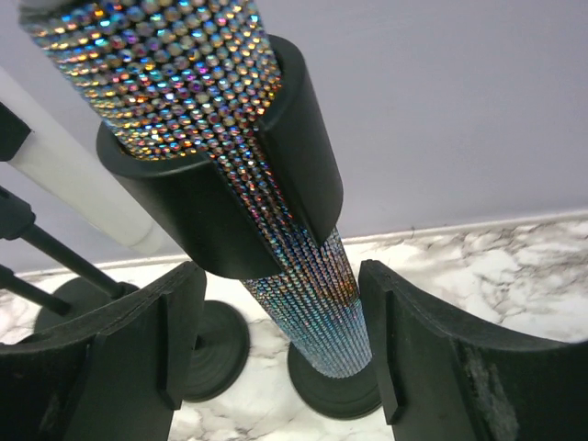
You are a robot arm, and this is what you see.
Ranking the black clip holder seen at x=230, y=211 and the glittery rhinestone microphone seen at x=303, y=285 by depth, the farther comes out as the glittery rhinestone microphone.
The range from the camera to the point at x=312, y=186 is 82 mm.
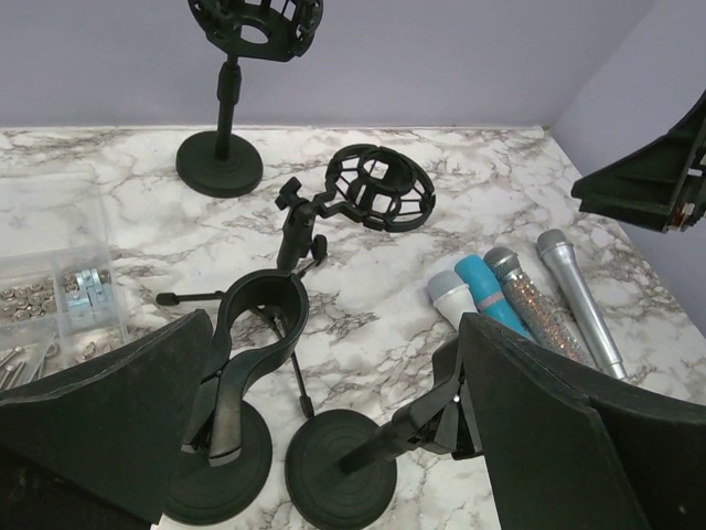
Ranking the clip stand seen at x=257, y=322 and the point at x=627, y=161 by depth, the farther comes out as the clip stand seen at x=257, y=322.
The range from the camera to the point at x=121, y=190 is 508 mm.
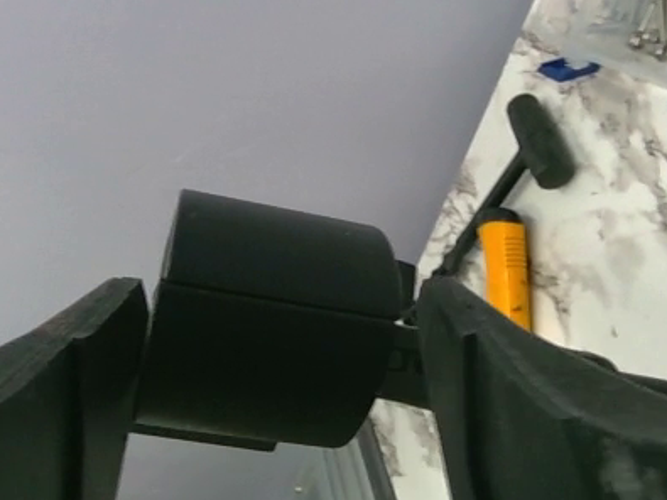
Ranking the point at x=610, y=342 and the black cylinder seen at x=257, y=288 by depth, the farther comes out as the point at x=610, y=342.
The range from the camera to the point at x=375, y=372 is 118 mm.
